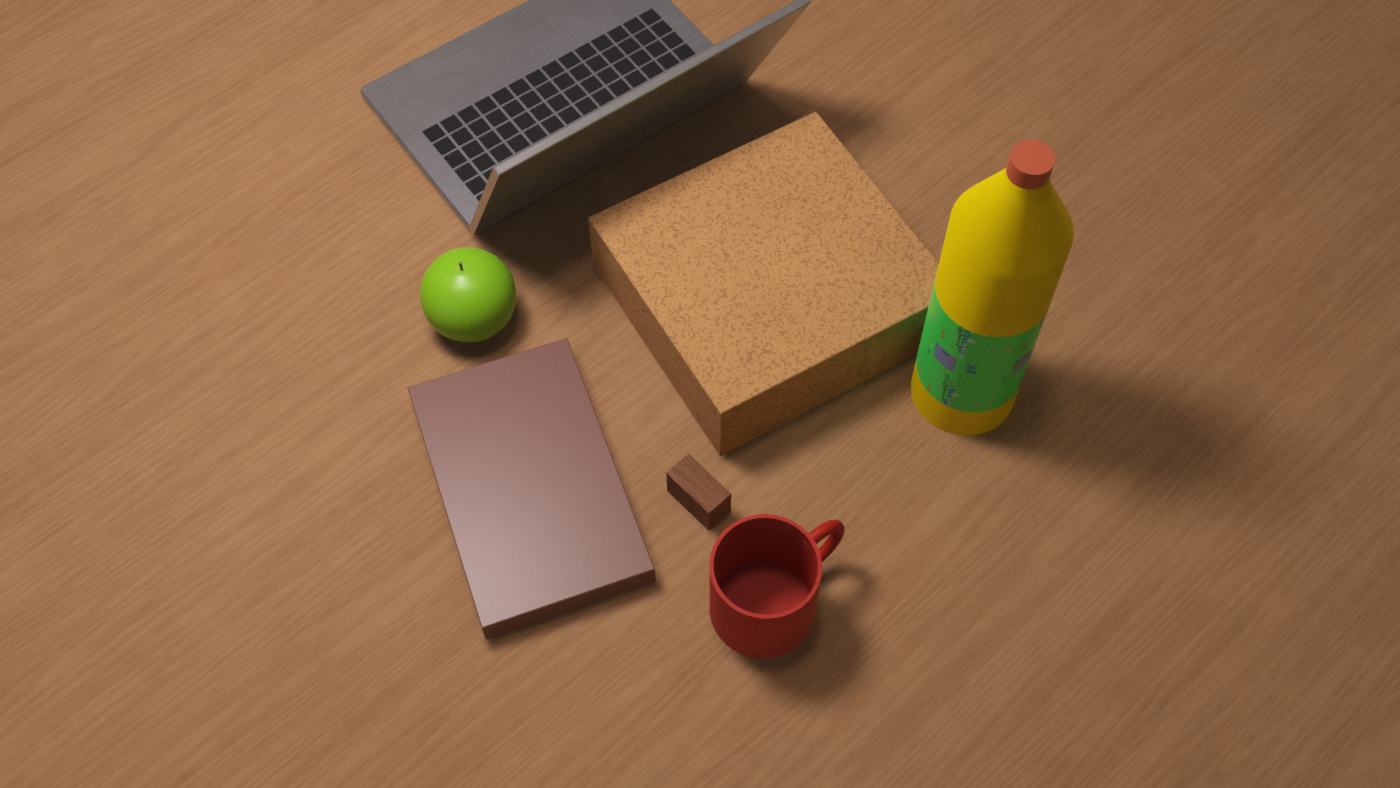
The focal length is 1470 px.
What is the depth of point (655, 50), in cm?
142.0
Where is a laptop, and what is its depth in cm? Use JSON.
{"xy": [551, 88], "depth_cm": 139.7}
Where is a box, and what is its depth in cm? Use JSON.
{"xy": [529, 488], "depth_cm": 117.3}
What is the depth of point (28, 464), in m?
1.215
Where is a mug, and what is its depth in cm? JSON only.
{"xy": [767, 582], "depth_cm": 115.5}
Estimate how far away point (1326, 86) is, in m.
1.410
